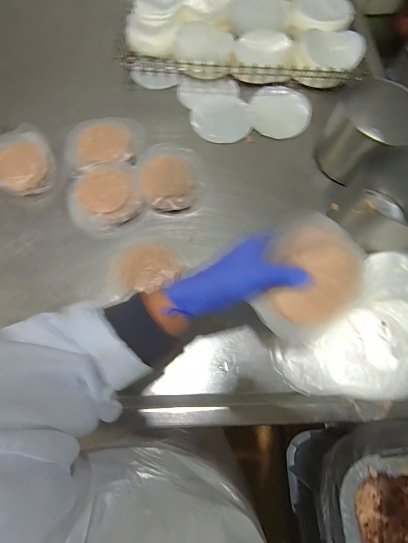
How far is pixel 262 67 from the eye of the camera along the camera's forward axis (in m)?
0.586

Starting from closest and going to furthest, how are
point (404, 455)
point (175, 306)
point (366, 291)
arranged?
point (175, 306) → point (404, 455) → point (366, 291)

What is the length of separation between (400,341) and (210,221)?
0.348 m

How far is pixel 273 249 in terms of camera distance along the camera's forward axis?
12.28 inches

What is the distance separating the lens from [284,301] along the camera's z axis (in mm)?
320

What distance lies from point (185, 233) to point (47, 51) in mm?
829

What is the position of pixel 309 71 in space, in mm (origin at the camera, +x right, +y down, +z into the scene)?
(209, -397, 590)

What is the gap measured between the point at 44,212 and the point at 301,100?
54.5 centimetres

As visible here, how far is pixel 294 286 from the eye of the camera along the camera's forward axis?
12.30 inches

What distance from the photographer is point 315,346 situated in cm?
44.3

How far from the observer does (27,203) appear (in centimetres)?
52.5

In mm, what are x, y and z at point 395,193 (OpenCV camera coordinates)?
(311, -127, 482)

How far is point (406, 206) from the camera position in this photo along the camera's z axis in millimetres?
470

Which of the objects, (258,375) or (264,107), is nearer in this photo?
(258,375)

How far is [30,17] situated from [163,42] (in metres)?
0.532

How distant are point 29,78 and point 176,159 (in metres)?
0.720

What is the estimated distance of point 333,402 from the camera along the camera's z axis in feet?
1.328

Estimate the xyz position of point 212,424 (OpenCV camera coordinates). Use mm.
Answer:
(11, 209, 406)

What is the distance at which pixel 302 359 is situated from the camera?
1.437 ft

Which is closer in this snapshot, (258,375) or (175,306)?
(175,306)

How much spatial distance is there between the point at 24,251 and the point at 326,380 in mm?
519

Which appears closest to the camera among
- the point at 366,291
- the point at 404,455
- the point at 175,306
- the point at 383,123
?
the point at 175,306
